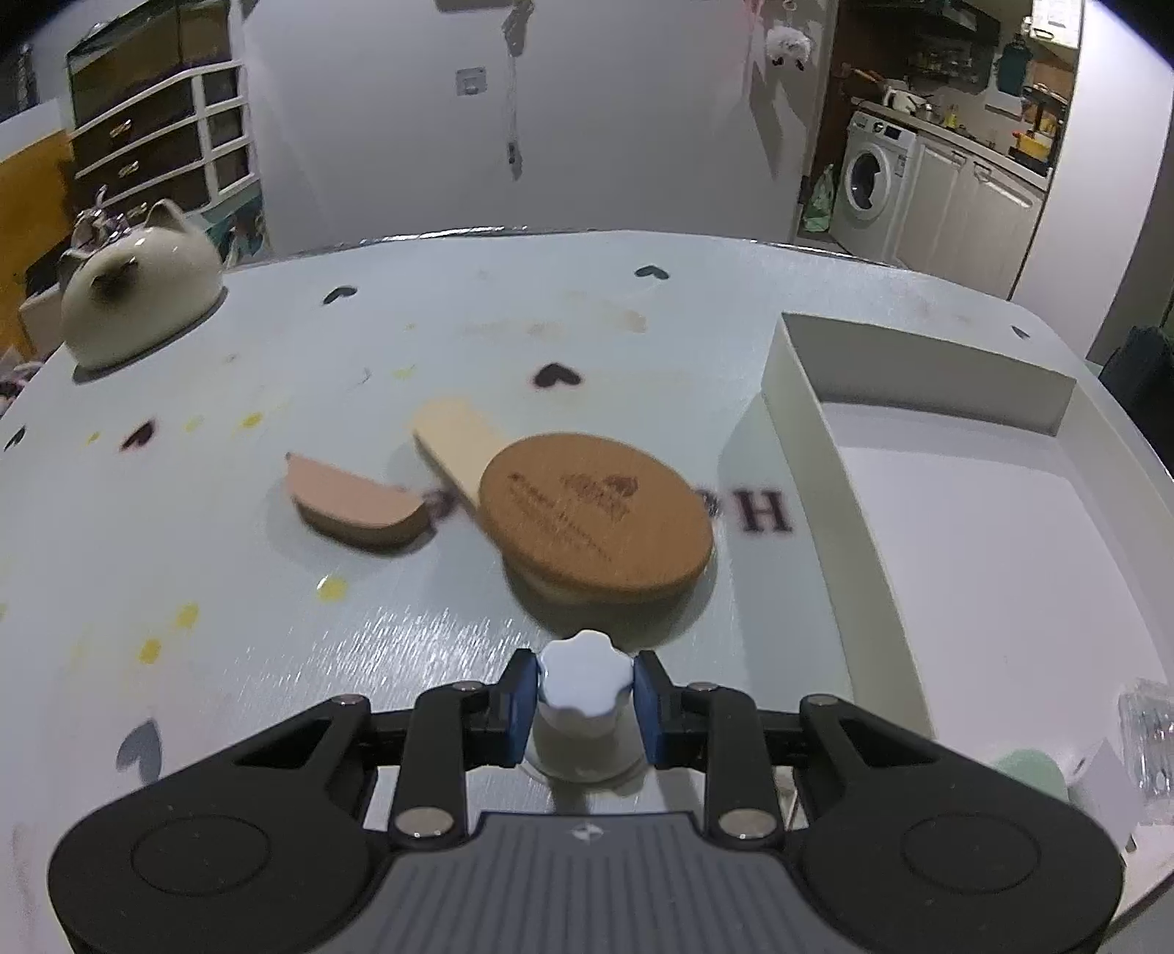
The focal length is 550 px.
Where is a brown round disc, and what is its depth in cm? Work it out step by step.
Location: (593, 514)
Edge pixels: (483, 473), (708, 559)
Size in the image = √((708 − 483)² + (559 − 473)²) = 241 px
Physical size ≈ 9.6 cm
Distance = focal length × physical size ÷ size in the image = 550 × 9.6 ÷ 241 = 21.9 cm
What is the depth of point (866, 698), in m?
0.18
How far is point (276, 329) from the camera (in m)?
0.36
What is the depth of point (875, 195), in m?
2.06
